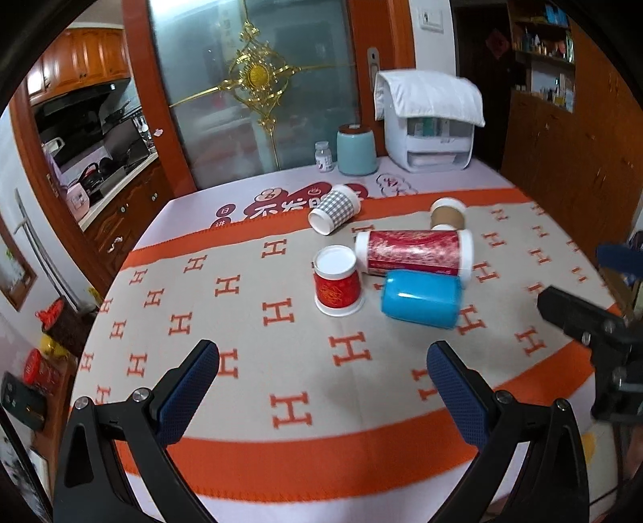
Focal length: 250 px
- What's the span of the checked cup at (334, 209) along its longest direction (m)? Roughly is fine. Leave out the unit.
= 0.11
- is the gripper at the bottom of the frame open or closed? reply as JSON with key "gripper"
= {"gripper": "open"}
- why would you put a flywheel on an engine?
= It stores rotational energy and smooths out the uneven power pulses.
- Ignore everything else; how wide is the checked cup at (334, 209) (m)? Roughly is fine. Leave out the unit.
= 0.06
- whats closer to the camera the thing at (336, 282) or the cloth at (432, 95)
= thing at (336, 282)
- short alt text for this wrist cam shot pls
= Gripper facing assorted containers on a dining table
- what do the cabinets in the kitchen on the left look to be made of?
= Brown wood
